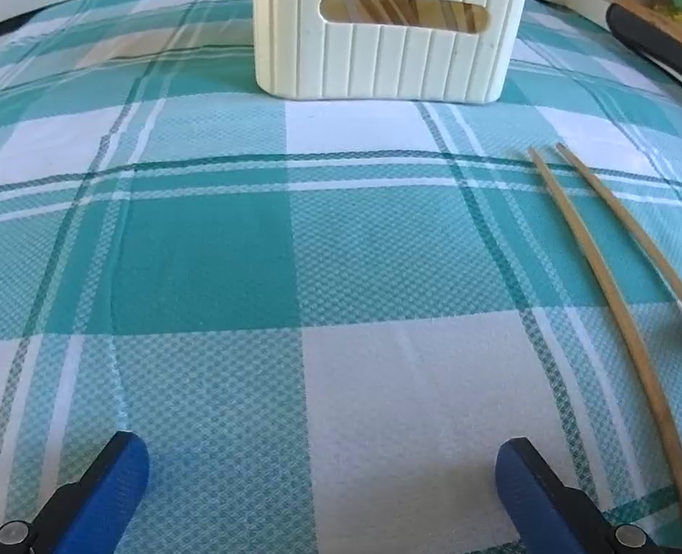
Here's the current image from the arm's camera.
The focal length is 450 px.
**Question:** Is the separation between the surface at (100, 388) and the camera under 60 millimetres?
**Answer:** No

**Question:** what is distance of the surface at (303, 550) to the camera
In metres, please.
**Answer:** Approximately 0.094 metres.

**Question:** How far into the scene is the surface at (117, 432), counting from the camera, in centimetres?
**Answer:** Roughly 10.0 centimetres from the viewpoint.

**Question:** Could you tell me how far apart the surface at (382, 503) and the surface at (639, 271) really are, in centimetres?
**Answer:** 15.8 centimetres or so.

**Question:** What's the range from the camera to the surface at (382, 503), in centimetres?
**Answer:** I'd say 10.4 centimetres.

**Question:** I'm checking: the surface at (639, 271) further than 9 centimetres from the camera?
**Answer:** Yes

